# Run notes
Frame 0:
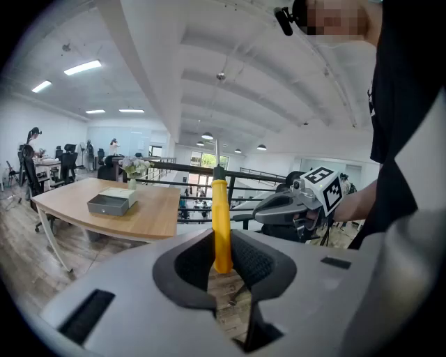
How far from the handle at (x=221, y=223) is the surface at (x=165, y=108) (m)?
3.14
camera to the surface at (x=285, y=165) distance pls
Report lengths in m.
5.18
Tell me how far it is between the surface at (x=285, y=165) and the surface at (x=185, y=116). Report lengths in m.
5.77
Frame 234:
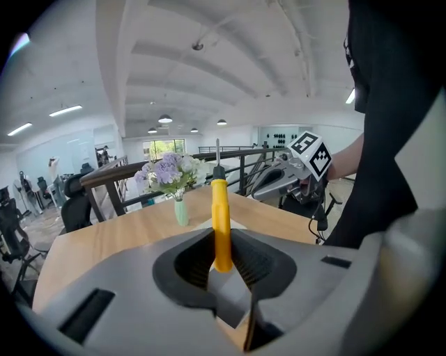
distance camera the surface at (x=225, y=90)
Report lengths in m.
3.64
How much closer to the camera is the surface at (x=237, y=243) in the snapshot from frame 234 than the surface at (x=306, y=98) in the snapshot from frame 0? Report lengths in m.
2.09
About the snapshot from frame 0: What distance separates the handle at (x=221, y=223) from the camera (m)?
0.11
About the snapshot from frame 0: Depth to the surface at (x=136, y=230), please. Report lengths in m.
0.38
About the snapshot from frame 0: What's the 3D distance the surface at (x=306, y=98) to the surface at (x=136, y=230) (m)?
4.32
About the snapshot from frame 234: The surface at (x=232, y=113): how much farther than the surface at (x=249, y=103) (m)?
0.70
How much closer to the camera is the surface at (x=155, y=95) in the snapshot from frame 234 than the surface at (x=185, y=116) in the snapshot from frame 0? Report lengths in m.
1.64
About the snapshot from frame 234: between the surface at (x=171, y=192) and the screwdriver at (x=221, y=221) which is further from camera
surface at (x=171, y=192)
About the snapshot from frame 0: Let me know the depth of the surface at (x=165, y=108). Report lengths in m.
2.20
